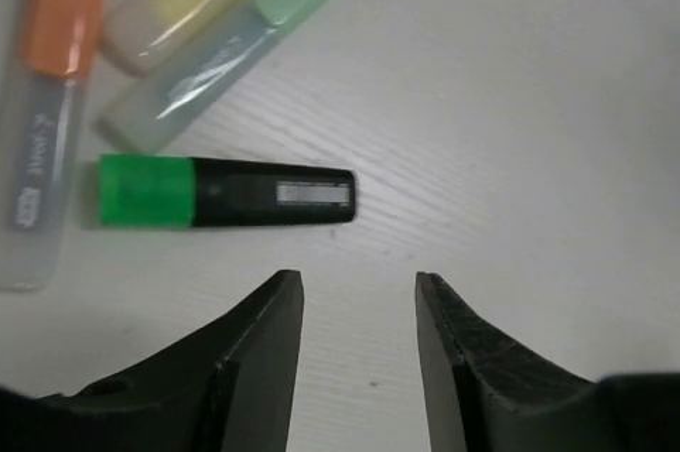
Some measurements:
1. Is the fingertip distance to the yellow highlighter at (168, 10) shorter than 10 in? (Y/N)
Y.
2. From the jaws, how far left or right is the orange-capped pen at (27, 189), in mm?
Left by 116 mm.
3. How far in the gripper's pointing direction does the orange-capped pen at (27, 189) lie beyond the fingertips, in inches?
1.9 in.
